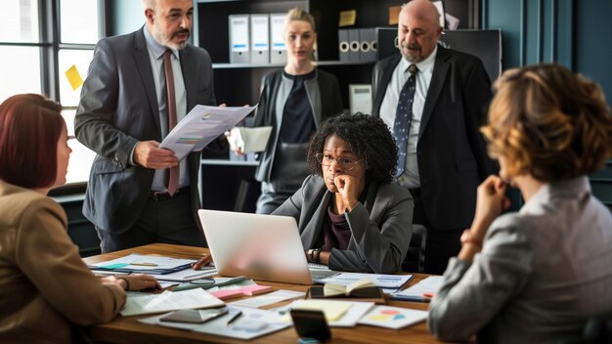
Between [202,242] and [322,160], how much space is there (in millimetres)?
819

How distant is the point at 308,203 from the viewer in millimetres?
2965

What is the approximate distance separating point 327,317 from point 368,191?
1.02 m

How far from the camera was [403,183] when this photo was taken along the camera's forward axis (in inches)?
151

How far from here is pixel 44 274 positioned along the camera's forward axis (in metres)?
1.90

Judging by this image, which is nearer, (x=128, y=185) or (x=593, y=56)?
(x=128, y=185)

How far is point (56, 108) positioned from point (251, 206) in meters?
3.31

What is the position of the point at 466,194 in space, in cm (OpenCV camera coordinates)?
(76, 11, 381)

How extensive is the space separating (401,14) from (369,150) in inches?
52.5

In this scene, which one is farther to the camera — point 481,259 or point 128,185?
point 128,185

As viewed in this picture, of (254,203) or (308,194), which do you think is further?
(254,203)

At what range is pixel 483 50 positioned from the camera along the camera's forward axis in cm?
457

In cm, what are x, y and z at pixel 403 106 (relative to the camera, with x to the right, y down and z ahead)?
(47, -32, 386)

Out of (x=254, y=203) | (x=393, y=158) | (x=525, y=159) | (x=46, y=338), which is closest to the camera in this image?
(x=525, y=159)

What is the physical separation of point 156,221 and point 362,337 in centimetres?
171

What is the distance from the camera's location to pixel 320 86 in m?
4.56

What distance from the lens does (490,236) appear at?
1.60 meters

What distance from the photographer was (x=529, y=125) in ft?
5.00

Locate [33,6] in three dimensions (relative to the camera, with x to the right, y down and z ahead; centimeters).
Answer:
(-160, -97, 473)

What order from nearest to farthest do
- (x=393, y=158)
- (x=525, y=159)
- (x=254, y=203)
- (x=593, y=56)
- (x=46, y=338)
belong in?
(x=525, y=159), (x=46, y=338), (x=393, y=158), (x=593, y=56), (x=254, y=203)

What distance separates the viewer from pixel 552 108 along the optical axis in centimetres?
151

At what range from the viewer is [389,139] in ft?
9.92

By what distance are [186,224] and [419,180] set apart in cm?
113
